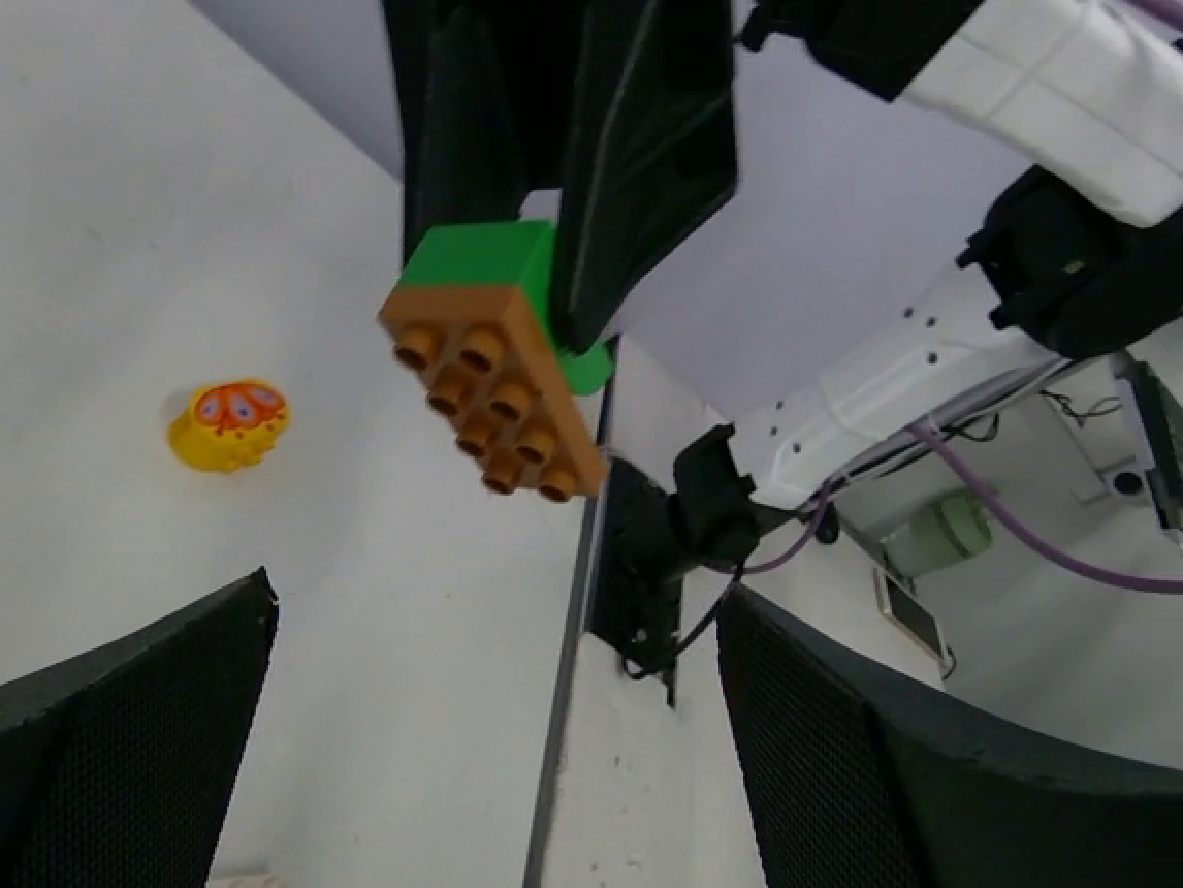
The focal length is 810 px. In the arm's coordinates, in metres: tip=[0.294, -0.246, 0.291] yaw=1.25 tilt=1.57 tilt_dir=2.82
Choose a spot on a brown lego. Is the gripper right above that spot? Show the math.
Brown lego: at (475, 347)
Spot straight below the gripper: (68, 886)
Offset right in the image: about -0.016 m, ignoring height (the point only appears right of the landing spot because of the viewpoint)
Offset up in the image: about 0.043 m
Image right, in the arm's axes = (cos(yaw), sin(yaw)) = (cos(1.25), sin(1.25)) = (0.315, 0.949)
Image up, in the arm's axes = (-sin(yaw), cos(yaw)) = (-0.949, 0.315)
Move = offset right * image right + offset up * image up = -0.016 * (0.315, 0.949) + 0.043 * (-0.949, 0.315) = (-0.046, -0.002) m
New position = tip + move = (0.294, -0.246) + (-0.046, -0.002) = (0.248, -0.248) m
Distance to move = sqrt((-0.046)^2 + (-0.002)^2) = 0.046 m
Lined up (within 0.02 m)? 0.046 >= 0.02, so no
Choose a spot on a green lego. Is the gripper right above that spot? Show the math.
Green lego: at (480, 255)
Spot straight below the gripper: (68, 886)
Offset right in the image: about -0.021 m, ignoring height (the point only appears right of the landing spot because of the viewpoint)
Offset up in the image: about 0.066 m
Image right, in the arm's axes = (cos(yaw), sin(yaw)) = (cos(1.25), sin(1.25)) = (0.315, 0.949)
Image up, in the arm's axes = (-sin(yaw), cos(yaw)) = (-0.949, 0.315)
Move = offset right * image right + offset up * image up = -0.021 * (0.315, 0.949) + 0.066 * (-0.949, 0.315) = (-0.069, 0.001) m
New position = tip + move = (0.294, -0.246) + (-0.069, 0.001) = (0.225, -0.245) m
Distance to move = sqrt((-0.069)^2 + 0.001^2) = 0.069 m
Lined up (within 0.02 m)? 0.069 >= 0.02, so no
